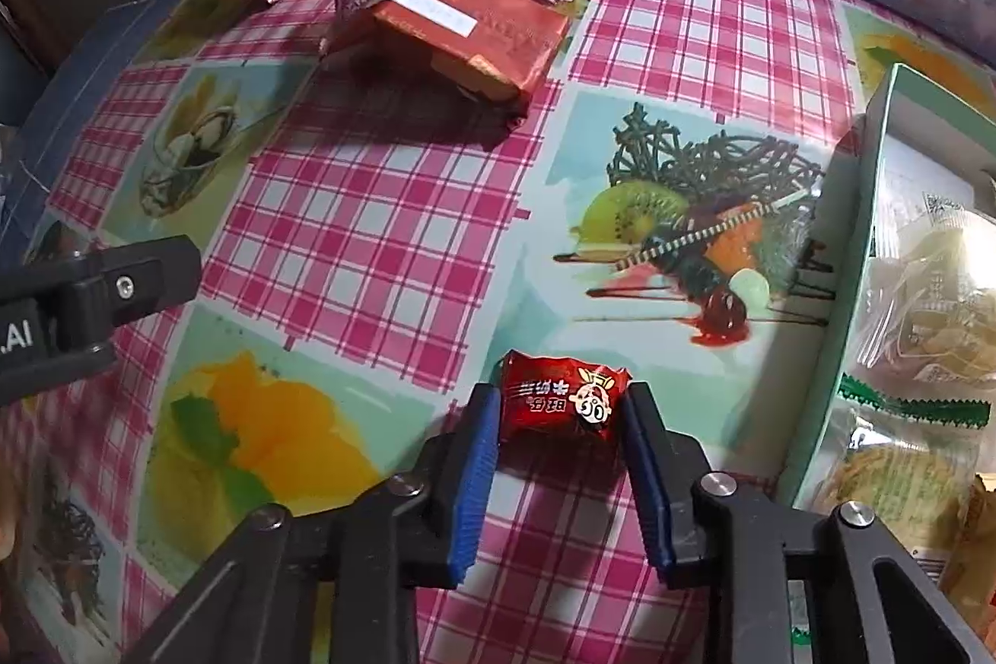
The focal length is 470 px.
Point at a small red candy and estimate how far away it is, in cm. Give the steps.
Position in the image: (545, 395)
Edge pixels: (563, 433), (565, 357)
Apparent size = √((565 − 563)² + (433 − 357)²) = 76 px
Actual size ≈ 1.9 cm
Distance from the camera = focal length × actual size ÷ apparent size = 470 × 1.9 ÷ 76 = 11.8 cm
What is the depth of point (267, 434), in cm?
12.8
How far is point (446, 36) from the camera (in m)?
0.139
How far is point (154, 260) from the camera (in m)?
0.087
